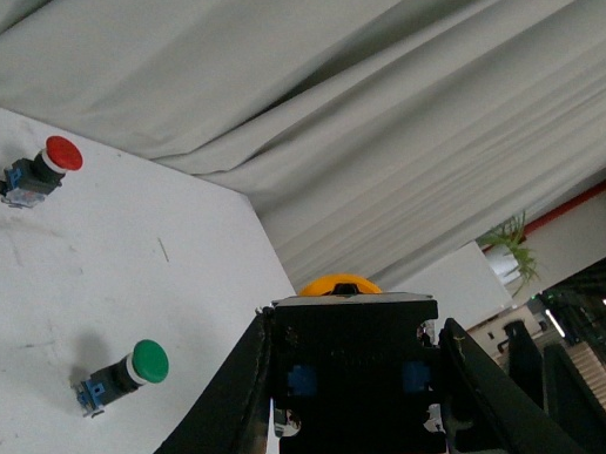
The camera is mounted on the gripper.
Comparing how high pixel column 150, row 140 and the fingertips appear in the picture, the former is higher.
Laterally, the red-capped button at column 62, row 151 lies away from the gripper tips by 23.4 centimetres left.
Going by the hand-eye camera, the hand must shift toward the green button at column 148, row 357 down.
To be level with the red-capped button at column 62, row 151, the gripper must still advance 32.7 centimetres.
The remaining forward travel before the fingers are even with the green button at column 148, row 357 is 20.0 centimetres.
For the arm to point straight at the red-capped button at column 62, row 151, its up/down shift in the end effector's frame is 9.3 centimetres down.
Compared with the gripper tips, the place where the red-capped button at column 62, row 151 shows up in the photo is higher.
